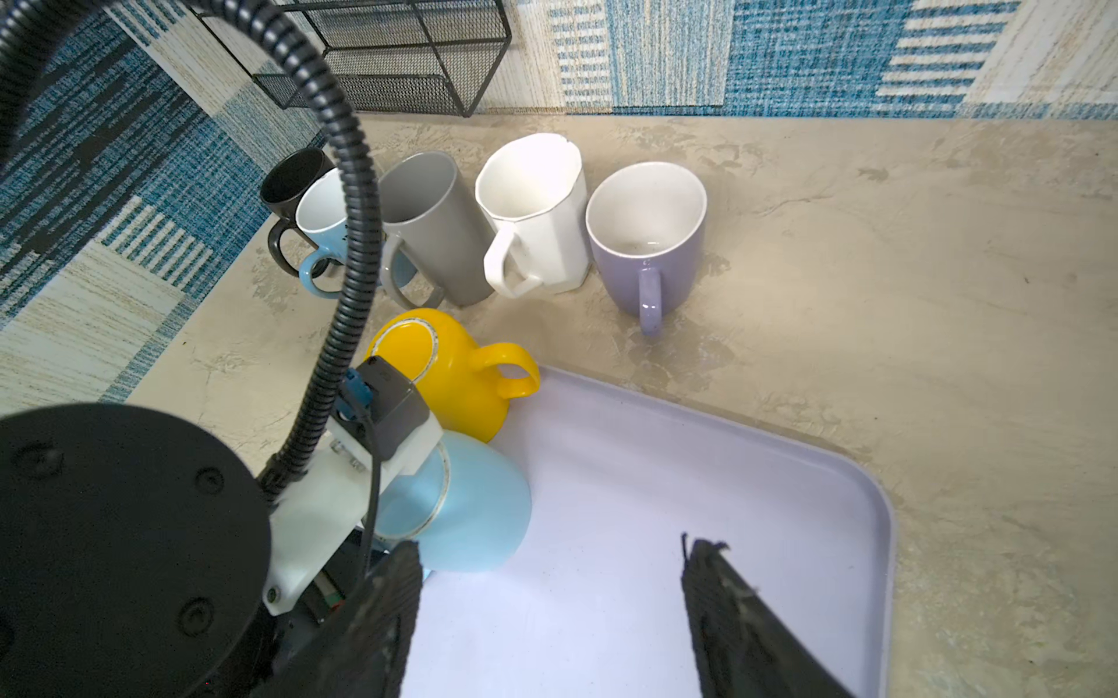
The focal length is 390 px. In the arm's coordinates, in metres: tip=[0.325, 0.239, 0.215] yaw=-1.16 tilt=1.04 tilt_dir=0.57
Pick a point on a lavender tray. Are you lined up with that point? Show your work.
Lavender tray: pixel (756, 483)
Going straight down, the gripper lands at: (627, 587)
Error right in the picture ≈ 0.092 m
Error up in the picture ≈ 0.055 m
Picture right, in the arm's axes = (cos(yaw), sin(yaw)) = (cos(-1.16), sin(-1.16)) = (0.399, -0.917)
Picture up, in the arm's axes = (-sin(yaw), cos(yaw)) = (0.917, 0.399)
Move = error right × picture right + error up × picture up = 0.092 × (0.399, -0.917) + 0.055 × (0.917, 0.399) = (0.087, -0.062) m
Goal = tip + move = (0.325, 0.239) + (0.087, -0.062) = (0.412, 0.177) m
Distance to move = √(0.087² + (-0.062)²) = 0.107 m
Lined up (within 0.02 m)? 0.107 ≥ 0.02, so no
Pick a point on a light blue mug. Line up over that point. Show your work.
Light blue mug: pixel (484, 513)
Going straight down, the gripper lands at: (627, 587)
Error right in the picture ≈ -0.081 m
Error up in the picture ≈ 0.037 m
Picture right, in the arm's axes = (cos(yaw), sin(yaw)) = (cos(-1.16), sin(-1.16)) = (0.399, -0.917)
Picture up, in the arm's axes = (-sin(yaw), cos(yaw)) = (0.917, 0.399)
Move = error right × picture right + error up × picture up = -0.081 × (0.399, -0.917) + 0.037 × (0.917, 0.399) = (0.002, 0.089) m
Goal = tip + move = (0.325, 0.239) + (0.002, 0.089) = (0.327, 0.328) m
Distance to move = √(0.002² + 0.089²) = 0.089 m
Lined up to begin with (within 0.02 m)? 0.089 ≥ 0.02, so no
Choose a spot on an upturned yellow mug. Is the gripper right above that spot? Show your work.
Upturned yellow mug: pixel (447, 381)
Going straight down, the gripper lands at: (627, 587)
Error right in the picture ≈ -0.095 m
Error up in the picture ≈ 0.107 m
Picture right, in the arm's axes = (cos(yaw), sin(yaw)) = (cos(-1.16), sin(-1.16)) = (0.399, -0.917)
Picture up, in the arm's axes = (-sin(yaw), cos(yaw)) = (0.917, 0.399)
Move = error right × picture right + error up × picture up = -0.095 × (0.399, -0.917) + 0.107 × (0.917, 0.399) = (0.060, 0.130) m
Goal = tip + move = (0.325, 0.239) + (0.060, 0.130) = (0.385, 0.369) m
Distance to move = √(0.060² + 0.130²) = 0.143 m
Lined up (within 0.02 m)? 0.143 ≥ 0.02, so no
